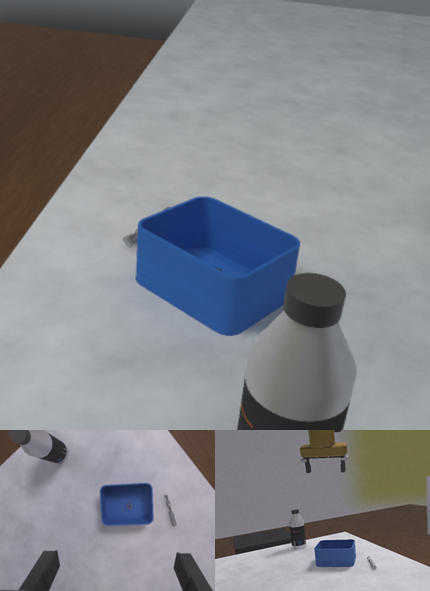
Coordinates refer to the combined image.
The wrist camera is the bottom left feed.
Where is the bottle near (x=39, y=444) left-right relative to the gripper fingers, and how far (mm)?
For the bottle near (x=39, y=444): 148 mm to the left.
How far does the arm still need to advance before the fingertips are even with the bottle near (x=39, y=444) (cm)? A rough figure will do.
21 cm forward.
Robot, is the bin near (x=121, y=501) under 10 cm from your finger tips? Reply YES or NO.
NO
